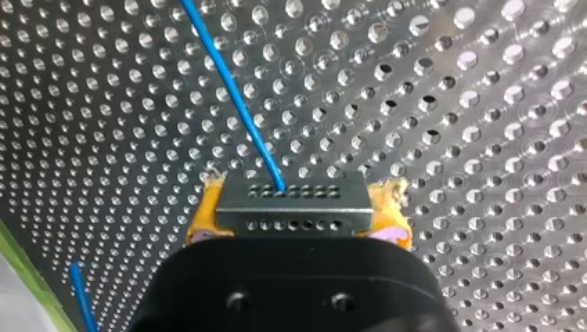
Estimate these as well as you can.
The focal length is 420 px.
Of the connector at (291,204) and the table at (450,104), which lies nearer to the camera? Return JSON.
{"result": "connector"}
Straight-line distance, the connector at (291,204) to the table at (450,104) (cm)? Return JSON.
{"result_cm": 14.0}
between the spot at (496,235) and the spot at (468,317) which is further from camera
Return JSON.
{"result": "spot at (468,317)"}
From this vantage point, how far off is the spot at (418,238) (cm)? Return JSON.
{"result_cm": 26.9}
From the camera, how far is the spot at (564,64) (cm)? Return JSON.
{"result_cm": 18.9}
